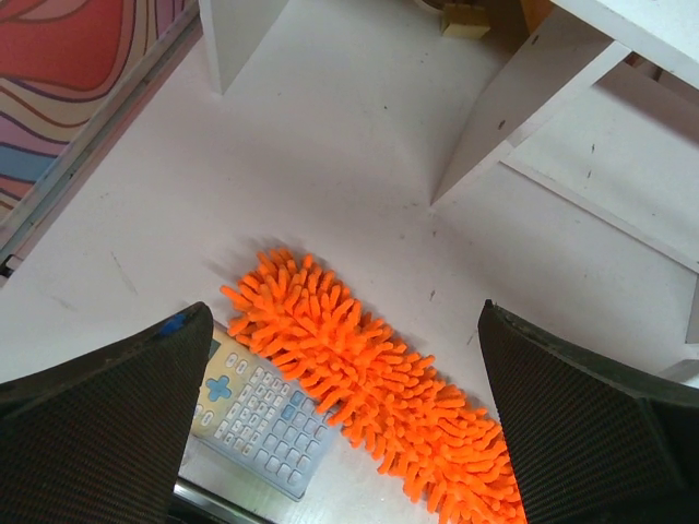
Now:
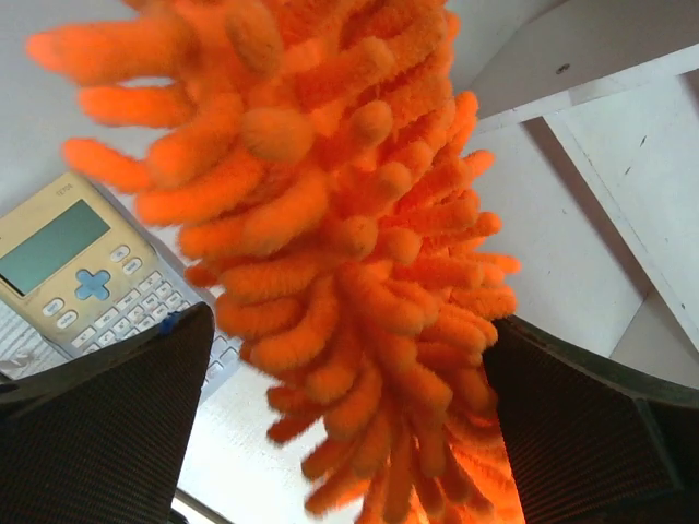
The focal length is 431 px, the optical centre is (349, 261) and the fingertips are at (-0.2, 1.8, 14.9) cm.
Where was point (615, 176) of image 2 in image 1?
[580, 181]
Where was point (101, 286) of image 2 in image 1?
[224, 388]
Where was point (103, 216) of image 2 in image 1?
[215, 337]
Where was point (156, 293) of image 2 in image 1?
[263, 382]
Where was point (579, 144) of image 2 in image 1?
[537, 170]
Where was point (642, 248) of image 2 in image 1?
[632, 227]
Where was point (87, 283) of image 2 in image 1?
[215, 388]
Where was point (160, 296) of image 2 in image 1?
[266, 384]
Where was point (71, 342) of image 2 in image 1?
[214, 435]
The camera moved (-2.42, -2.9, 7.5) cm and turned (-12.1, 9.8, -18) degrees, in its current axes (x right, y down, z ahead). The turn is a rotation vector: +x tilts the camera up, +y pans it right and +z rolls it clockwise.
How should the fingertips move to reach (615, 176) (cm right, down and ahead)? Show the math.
Same point in image 1: (580, 181)
Lens distortion: small
Without the rotation = (580, 181) rotated by (12.1, -9.8, 18) degrees = (527, 157)
Disparity in x = 527 − 615 = -88 px
Pixels from centre = 527 − 349 = 178 px
Depth = (focal length × move right − pixels from centre × move ahead) ÷ disparity = (431 × (-2.42) − 178 × 7.5) ÷ (-88) = (-1043.02 − 1335) ÷ (-88) = -2378.02 ÷ (-88) = 27.0 cm
Right of the camera ≈ 16.9 cm
Down from the camera ≈ -5.4 cm
Offset = (right, down, depth) − fingertips = (16.9, -5.4, 27.0) − (-0.2, 1.8, 14.9) = (17.1, -7.2, 12.1) cm
Between the fingers? no
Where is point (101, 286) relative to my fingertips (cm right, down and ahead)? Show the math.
Same point in image 1: (224, 388)
Lens distortion: small
Without the rotation = (224, 388) rotated by (12.1, -9.8, 18) degrees = (124, 242)
Disparity in y = 242 − 286 = -44 px
Pixels from centre = 242 − 261 = -19 px
Depth = (focal length × move down − pixels from centre × move ahead) ÷ disparity = (431 × (-2.9) − (-19) × 7.5) ÷ (-44) = (-1249.9 − (-142.5)) ÷ (-44) = -1107.4 ÷ (-44) = 25.2 cm
Right of the camera ≈ -14.7 cm
Down from the camera ≈ 1.5 cm
Offset = (right, down, depth) − fingertips = (-14.7, 1.5, 25.2) − (-0.2, 1.8, 14.9) = (-14.5, -0.3, 10.3) cm
Between the fingers? no
